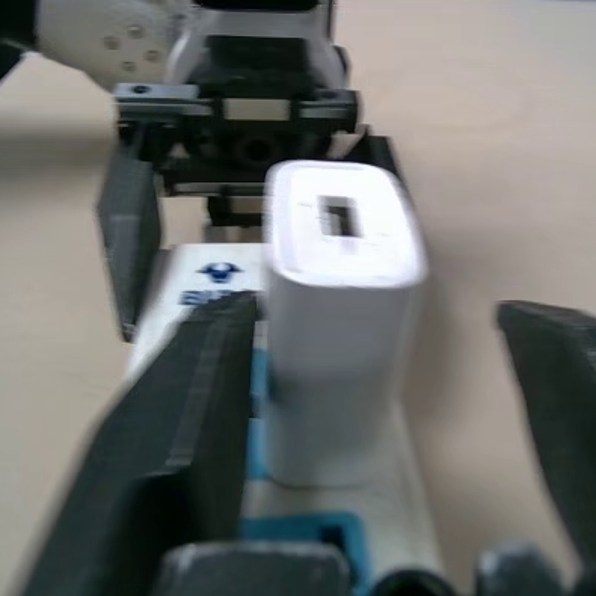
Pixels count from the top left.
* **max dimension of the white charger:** 0.067 meters.
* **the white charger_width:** 0.025 meters.
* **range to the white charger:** 0.101 meters.
